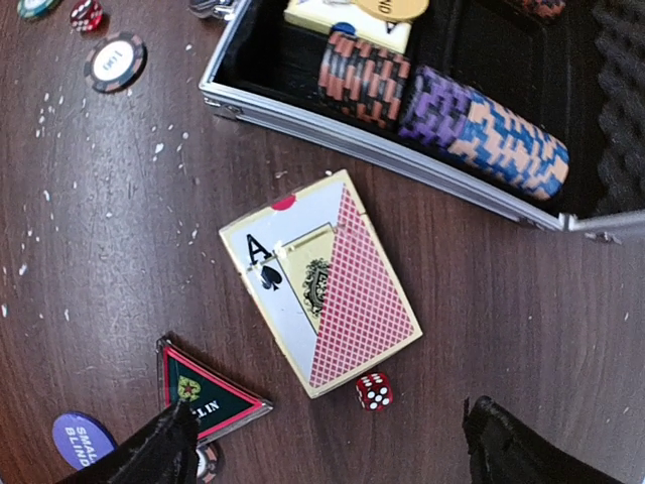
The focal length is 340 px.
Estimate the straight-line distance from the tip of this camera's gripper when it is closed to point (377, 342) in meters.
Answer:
0.070

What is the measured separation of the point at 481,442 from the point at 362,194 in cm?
13.1

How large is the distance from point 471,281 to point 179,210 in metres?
0.166

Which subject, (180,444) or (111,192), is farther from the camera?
(111,192)

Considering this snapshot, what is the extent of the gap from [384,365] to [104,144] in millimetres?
197

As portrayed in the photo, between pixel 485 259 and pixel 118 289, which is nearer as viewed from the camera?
pixel 118 289

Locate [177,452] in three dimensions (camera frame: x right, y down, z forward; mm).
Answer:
(-42, 60, 77)

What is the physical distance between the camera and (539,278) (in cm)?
19.9

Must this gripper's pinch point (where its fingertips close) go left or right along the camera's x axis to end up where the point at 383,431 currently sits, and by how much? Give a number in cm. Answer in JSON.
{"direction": "right", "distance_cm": 3.2}

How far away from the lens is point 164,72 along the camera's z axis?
0.523 feet

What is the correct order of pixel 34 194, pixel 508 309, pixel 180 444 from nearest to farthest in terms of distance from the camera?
pixel 180 444 < pixel 34 194 < pixel 508 309

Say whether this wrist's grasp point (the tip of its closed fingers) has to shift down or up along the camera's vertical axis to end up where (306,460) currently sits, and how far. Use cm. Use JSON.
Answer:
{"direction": "down", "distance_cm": 7.4}

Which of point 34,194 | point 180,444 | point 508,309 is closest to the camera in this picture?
point 180,444

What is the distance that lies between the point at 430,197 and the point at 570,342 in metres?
0.163

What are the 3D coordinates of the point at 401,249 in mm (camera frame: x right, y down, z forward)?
(40, 5, 181)

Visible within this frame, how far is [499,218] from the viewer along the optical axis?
193 millimetres

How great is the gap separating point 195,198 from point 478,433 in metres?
0.158

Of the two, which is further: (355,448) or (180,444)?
(355,448)

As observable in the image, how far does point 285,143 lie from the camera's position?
171 millimetres

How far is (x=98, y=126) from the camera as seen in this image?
0.153 metres

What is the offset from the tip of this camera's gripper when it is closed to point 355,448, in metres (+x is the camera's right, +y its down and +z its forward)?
(0.015, 0.069, 0.085)

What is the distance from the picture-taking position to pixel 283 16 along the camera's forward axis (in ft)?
0.487

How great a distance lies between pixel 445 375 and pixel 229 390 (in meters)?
0.125

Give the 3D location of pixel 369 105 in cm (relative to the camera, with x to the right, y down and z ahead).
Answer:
(1.9, -6.0, 14.4)

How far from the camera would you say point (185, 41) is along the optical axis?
6.35 inches

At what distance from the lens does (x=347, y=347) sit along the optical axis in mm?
155

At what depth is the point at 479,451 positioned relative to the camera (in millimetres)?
80
